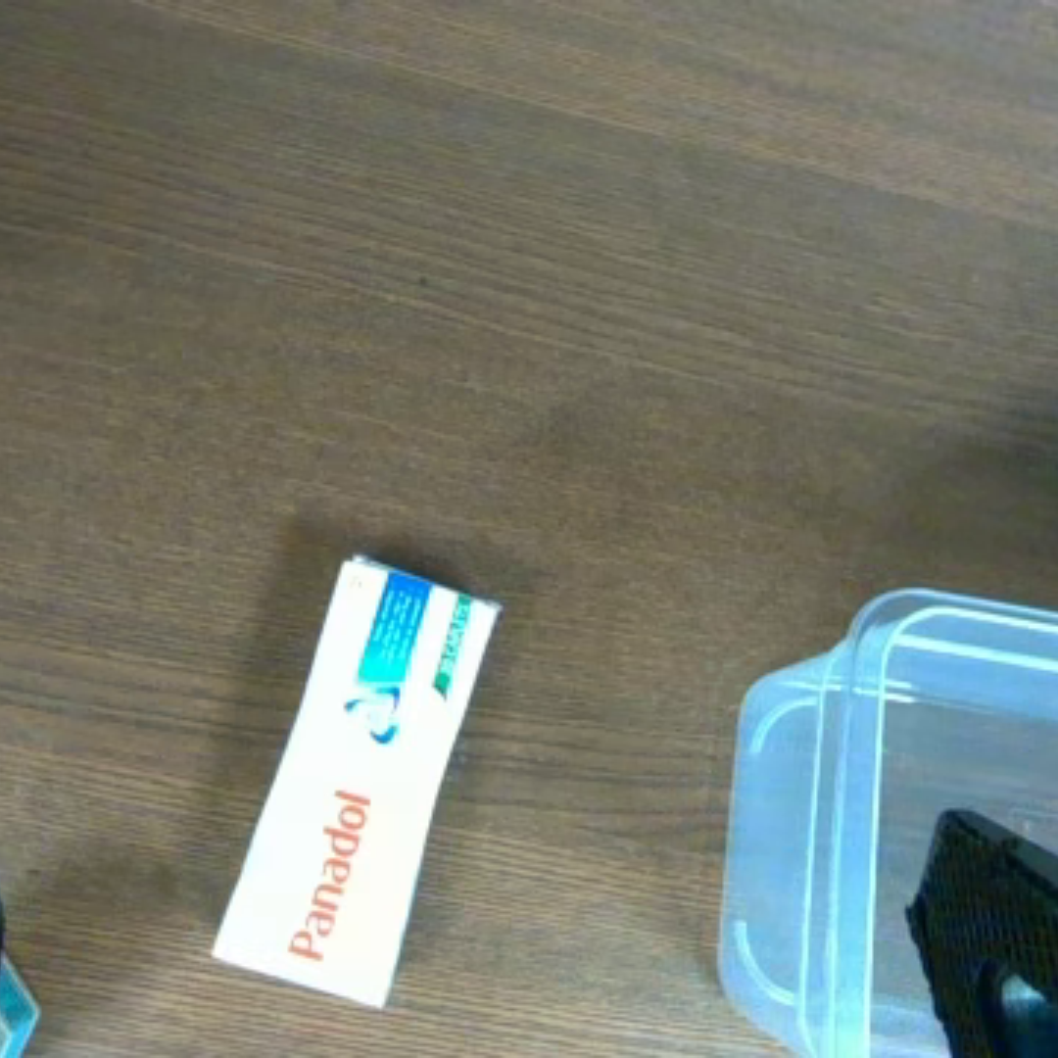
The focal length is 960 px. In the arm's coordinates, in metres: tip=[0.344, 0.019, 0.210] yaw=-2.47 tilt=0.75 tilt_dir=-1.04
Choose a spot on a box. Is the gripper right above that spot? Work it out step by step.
Box: at (318, 912)
Going straight down, the gripper lands at: (378, 829)
Offset right in the image ≈ -0.017 m
Offset up in the image ≈ -0.023 m
Image right, in the arm's axes = (cos(yaw), sin(yaw)) = (cos(-2.47), sin(-2.47)) = (-0.783, -0.622)
Image up, in the arm's axes = (-sin(yaw), cos(yaw)) = (0.622, -0.783)
Move = offset right · image right + offset up · image up = -0.017 · (-0.783, -0.622) + (-0.023) · (0.622, -0.783) = (-0.001, 0.029) m
Target = tip + move = (0.344, 0.019) + (-0.001, 0.029) = (0.343, 0.048) m
Length of the move = √((-0.001)² + 0.029²) = 0.029 m
Lined up (within 0.02 m)? 0.029 ≥ 0.02, so no
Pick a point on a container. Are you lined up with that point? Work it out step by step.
Container: at (1056, 721)
Going straight down, the gripper lands at: (378, 829)
Offset right in the image ≈ 0.248 m
Offset up in the image ≈ 0.037 m
Image right, in the arm's axes = (cos(yaw), sin(yaw)) = (cos(-2.47), sin(-2.47)) = (-0.783, -0.622)
Image up, in the arm's axes = (-sin(yaw), cos(yaw)) = (0.622, -0.783)
Move = offset right · image right + offset up · image up = 0.248 · (-0.783, -0.622) + 0.037 · (0.622, -0.783) = (-0.171, -0.183) m
Target = tip + move = (0.344, 0.019) + (-0.171, -0.183) = (0.173, -0.164) m
Length of the move = √((-0.171)² + (-0.183)²) = 0.250 m
Lined up (within 0.02 m)? 0.250 ≥ 0.02, so no
